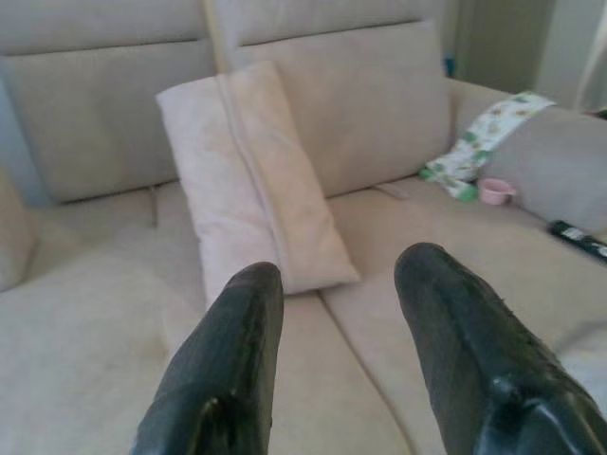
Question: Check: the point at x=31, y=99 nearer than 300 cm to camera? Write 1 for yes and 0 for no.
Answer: 1

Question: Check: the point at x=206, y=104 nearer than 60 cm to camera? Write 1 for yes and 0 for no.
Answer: 0

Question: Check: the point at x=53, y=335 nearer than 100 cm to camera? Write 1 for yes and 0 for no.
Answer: 1

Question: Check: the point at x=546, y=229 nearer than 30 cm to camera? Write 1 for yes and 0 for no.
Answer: 0

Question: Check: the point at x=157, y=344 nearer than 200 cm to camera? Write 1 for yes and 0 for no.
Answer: 1

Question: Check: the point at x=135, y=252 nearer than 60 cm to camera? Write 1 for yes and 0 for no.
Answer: 0

